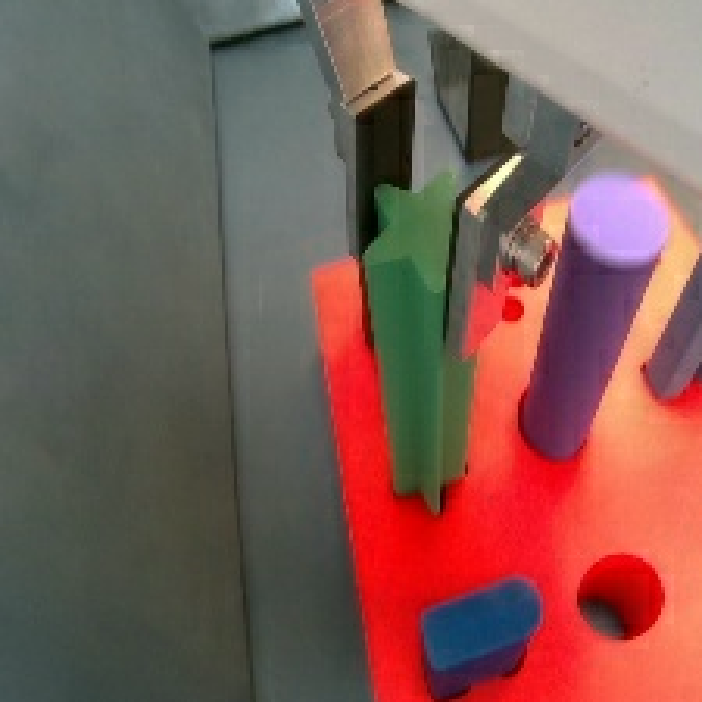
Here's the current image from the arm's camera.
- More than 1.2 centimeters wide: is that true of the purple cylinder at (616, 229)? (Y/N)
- Y
